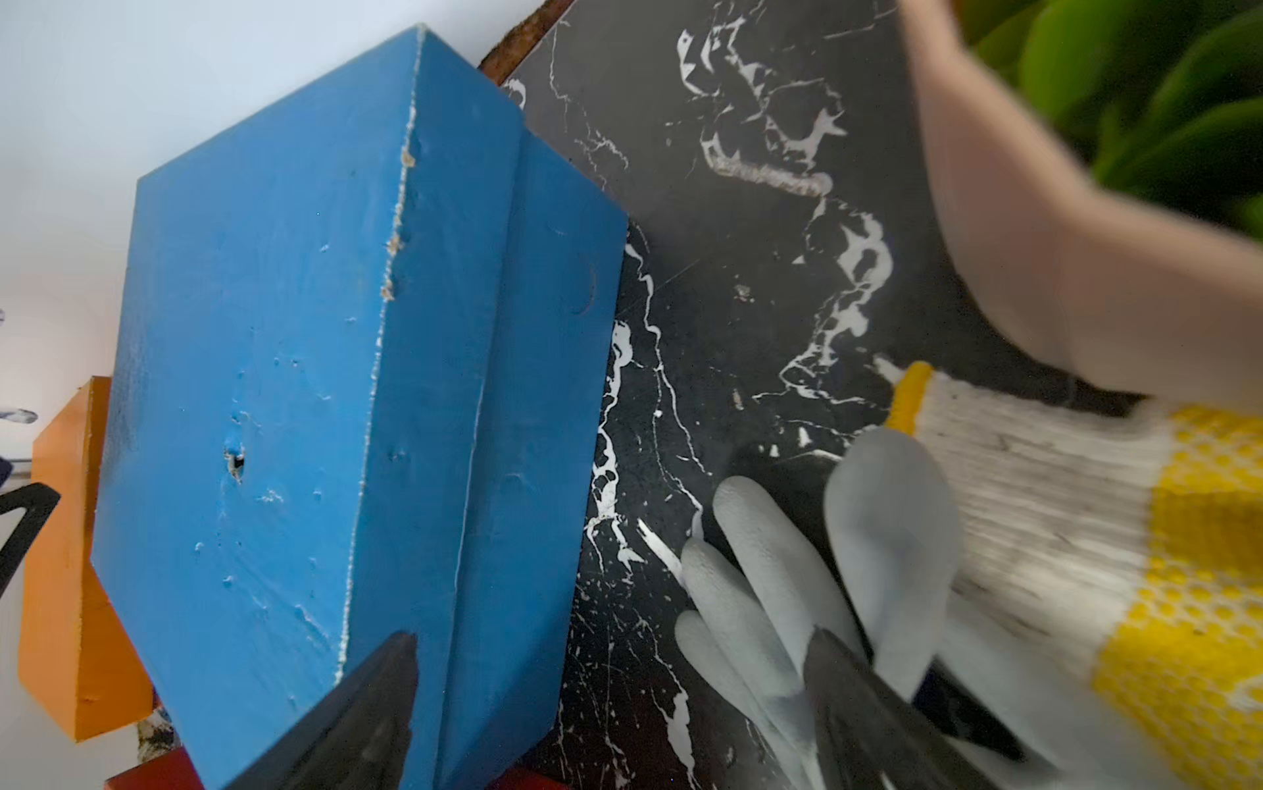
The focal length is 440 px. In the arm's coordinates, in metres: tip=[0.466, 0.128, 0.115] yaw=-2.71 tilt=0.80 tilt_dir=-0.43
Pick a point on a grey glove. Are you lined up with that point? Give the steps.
Grey glove: at (787, 580)
Spot straight below the gripper: (737, 573)
Offset right in the image: about 0.018 m
Offset up in the image: about 0.001 m
Image right, in the arm's axes = (cos(yaw), sin(yaw)) = (cos(-2.71), sin(-2.71)) = (-0.908, -0.418)
Image up, in the arm's axes = (-sin(yaw), cos(yaw)) = (0.418, -0.908)
Move = offset right * image right + offset up * image up = 0.018 * (-0.908, -0.418) + 0.001 * (0.418, -0.908) = (-0.016, -0.008) m
New position = tip + move = (0.466, 0.128) + (-0.016, -0.008) = (0.450, 0.120) m
Length of the move = sqrt((-0.016)^2 + (-0.008)^2) = 0.018 m
Lined up (within 0.02 m)? 0.018 < 0.02, so yes
